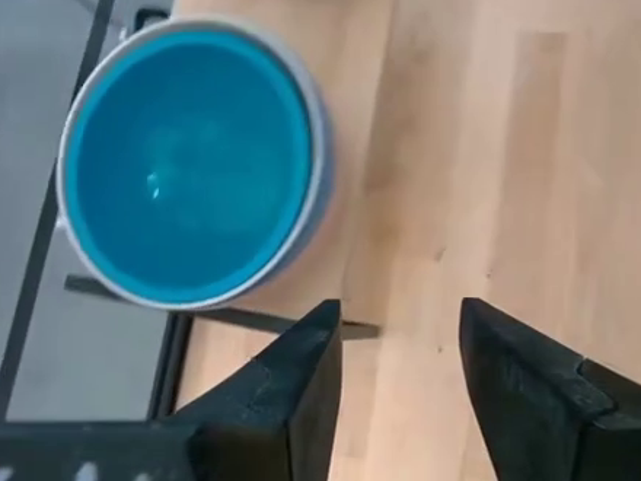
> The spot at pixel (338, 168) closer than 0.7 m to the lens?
Yes.
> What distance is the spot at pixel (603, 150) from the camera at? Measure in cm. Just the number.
42.5
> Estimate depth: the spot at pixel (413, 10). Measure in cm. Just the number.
51.4
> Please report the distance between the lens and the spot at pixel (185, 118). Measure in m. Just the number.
0.303
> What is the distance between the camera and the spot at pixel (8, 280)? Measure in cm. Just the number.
171.4
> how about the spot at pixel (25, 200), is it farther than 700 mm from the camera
Yes.
